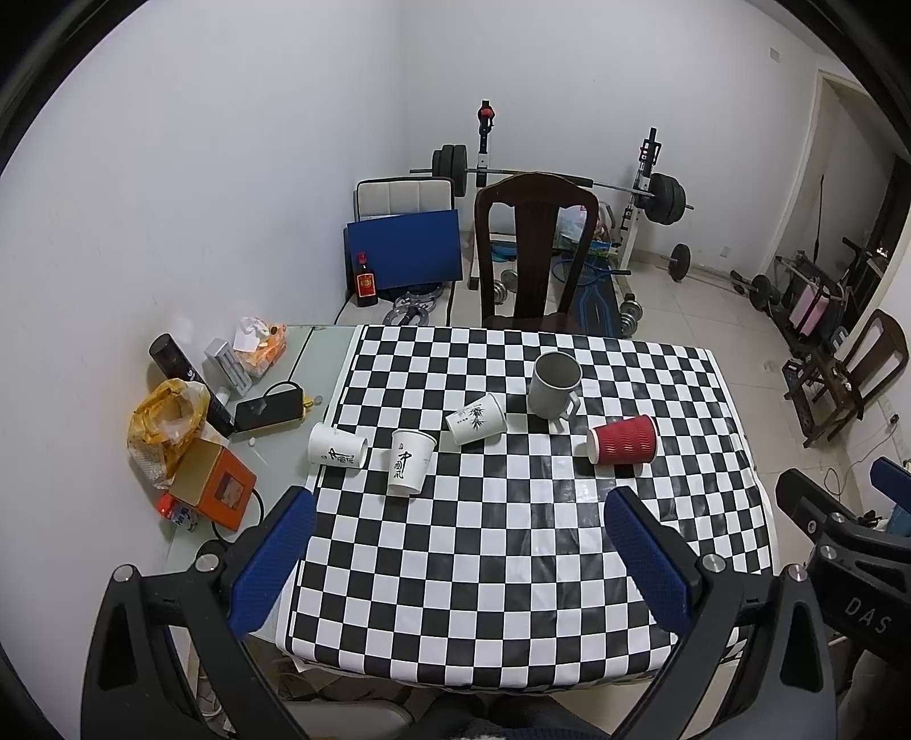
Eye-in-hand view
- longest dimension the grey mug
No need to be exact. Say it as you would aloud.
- one hundred twenty-two millimetres
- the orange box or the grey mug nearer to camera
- the orange box
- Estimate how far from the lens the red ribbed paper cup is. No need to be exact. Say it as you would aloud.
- five hundred fourteen millimetres
